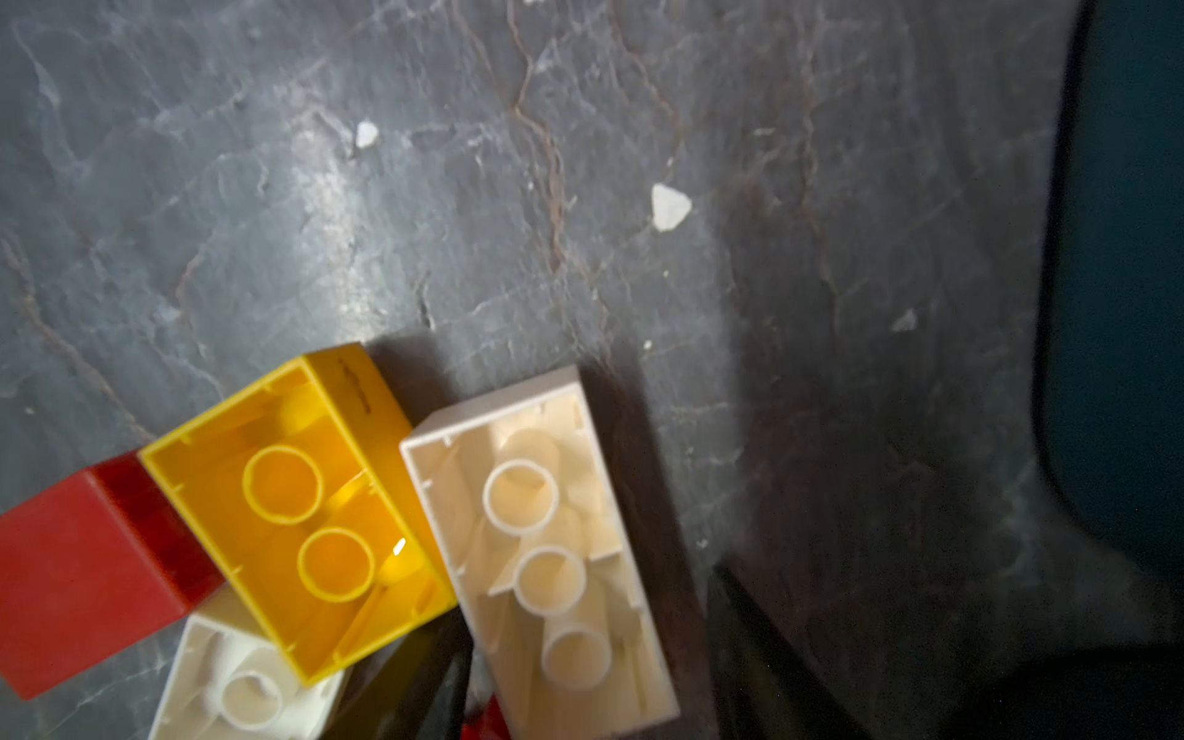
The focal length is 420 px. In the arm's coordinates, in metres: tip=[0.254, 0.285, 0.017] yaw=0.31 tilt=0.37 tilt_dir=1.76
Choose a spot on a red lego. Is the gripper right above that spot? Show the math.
Red lego: at (105, 563)
Where the gripper would land: (580, 596)
Offset right in the picture ~ -0.092 m
Offset up in the picture ~ 0.016 m
Picture right, in the arm's axes = (cos(yaw), sin(yaw)) = (cos(0.31), sin(0.31)) = (0.952, 0.305)
Picture up, in the arm's axes = (-sin(yaw), cos(yaw)) = (-0.305, 0.952)
Move = offset right * picture right + offset up * picture up = -0.092 * (0.952, 0.305) + 0.016 * (-0.305, 0.952) = (-0.092, -0.013) m
New position = tip + move = (0.254, 0.285) + (-0.092, -0.013) = (0.162, 0.272) m
Length of the move = sqrt((-0.092)**2 + (-0.013)**2) = 0.093 m
Lined up (within 0.02 m)? 0.093 >= 0.02, so no
